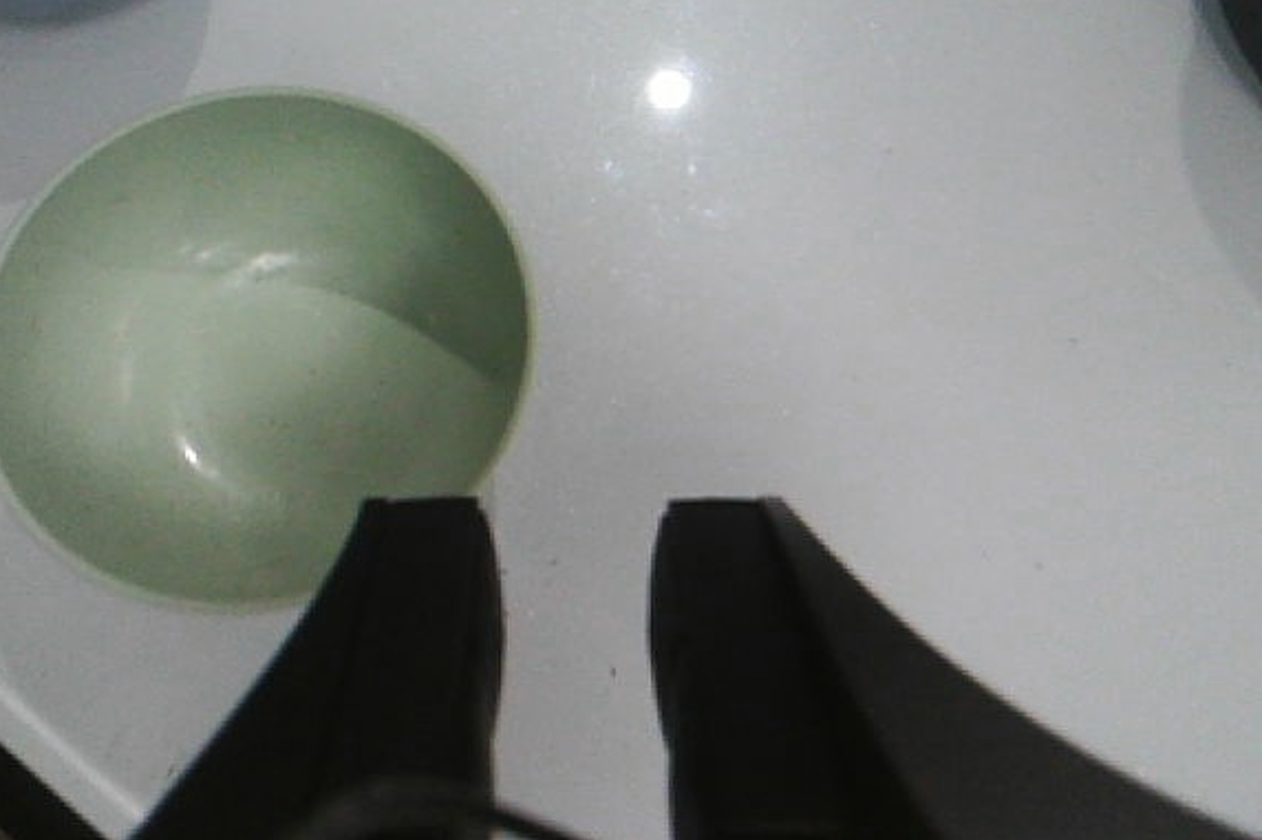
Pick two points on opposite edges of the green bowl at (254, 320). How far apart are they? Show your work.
Real span ≈ 12.8 cm
Opposite edges: (7, 491), (484, 197)
Span in the image = √((484 - 7)² + (491 - 197)²) = 560 px
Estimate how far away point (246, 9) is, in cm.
35.8
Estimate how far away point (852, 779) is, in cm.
7.4
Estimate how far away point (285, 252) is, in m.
0.306
